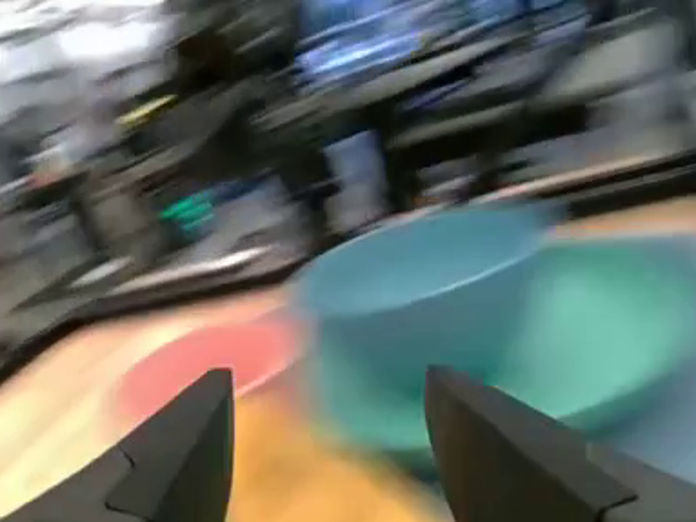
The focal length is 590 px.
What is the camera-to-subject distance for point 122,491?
0.059 metres

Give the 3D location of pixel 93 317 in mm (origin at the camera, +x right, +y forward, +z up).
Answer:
(-339, 746, -75)

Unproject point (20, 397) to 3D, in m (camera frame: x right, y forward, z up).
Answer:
(-0.335, 0.559, -0.140)

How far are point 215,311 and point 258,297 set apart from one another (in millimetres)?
52

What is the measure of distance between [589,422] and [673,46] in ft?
1.225

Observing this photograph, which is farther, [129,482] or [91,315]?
[91,315]

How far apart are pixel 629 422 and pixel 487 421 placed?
0.261 meters

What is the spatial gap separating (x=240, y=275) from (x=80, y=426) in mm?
277

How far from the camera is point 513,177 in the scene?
60.0 centimetres

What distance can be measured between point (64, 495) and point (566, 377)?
317 millimetres

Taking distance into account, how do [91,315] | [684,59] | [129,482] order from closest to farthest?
1. [129,482]
2. [684,59]
3. [91,315]

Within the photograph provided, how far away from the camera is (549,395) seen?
325mm

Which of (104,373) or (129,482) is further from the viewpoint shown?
(104,373)

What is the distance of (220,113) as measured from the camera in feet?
1.393

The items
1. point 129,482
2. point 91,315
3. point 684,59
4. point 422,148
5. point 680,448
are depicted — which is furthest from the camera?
point 422,148

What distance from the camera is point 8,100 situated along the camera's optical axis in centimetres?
376.7

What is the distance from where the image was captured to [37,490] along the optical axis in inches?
15.07

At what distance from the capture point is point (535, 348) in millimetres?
366

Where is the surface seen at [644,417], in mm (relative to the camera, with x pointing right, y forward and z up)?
(146, 310, -78)

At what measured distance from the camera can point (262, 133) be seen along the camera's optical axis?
0.432 meters

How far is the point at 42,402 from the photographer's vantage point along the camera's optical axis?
21.01 inches

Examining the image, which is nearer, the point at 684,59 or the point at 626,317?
the point at 626,317

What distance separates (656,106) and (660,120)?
13 mm
